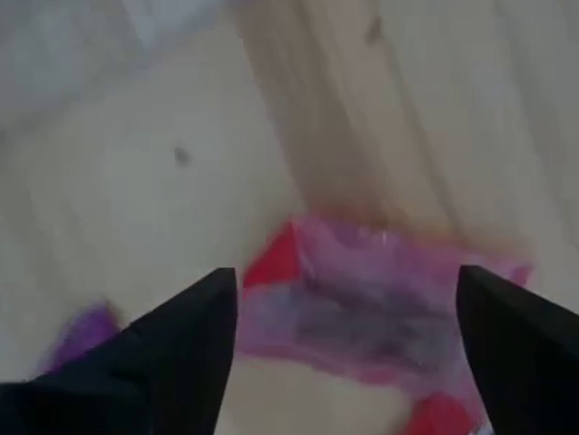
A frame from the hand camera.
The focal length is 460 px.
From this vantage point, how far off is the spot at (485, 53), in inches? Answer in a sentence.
The spot at (485, 53) appears at a camera distance of 6.5 in.
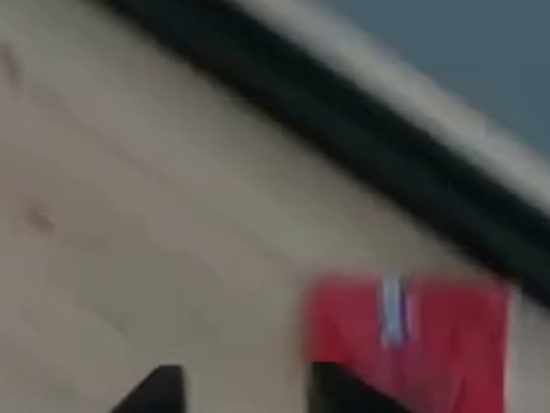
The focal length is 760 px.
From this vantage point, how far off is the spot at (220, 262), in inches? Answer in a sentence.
The spot at (220, 262) appears at a camera distance of 8.8 in.
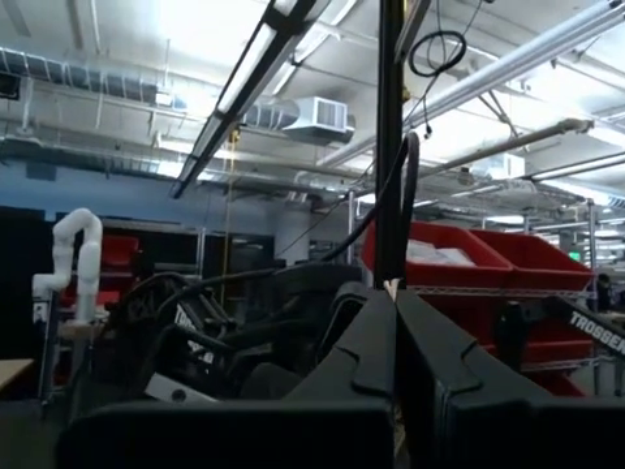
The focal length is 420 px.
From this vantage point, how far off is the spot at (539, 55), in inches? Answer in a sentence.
The spot at (539, 55) appears at a camera distance of 97.5 in.
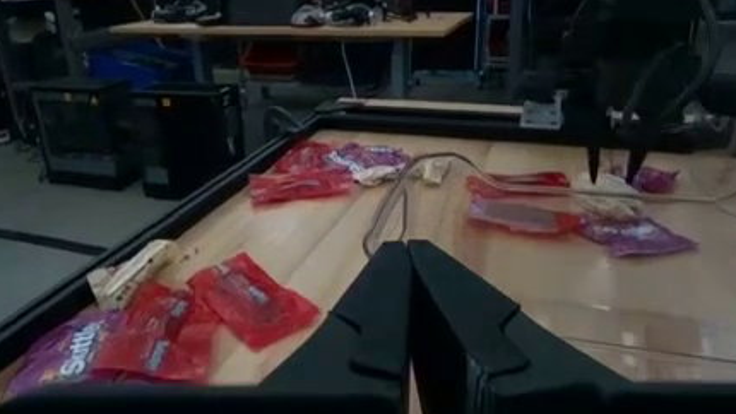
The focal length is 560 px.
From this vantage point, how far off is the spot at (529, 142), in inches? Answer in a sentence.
The spot at (529, 142) appears at a camera distance of 28.5 in.
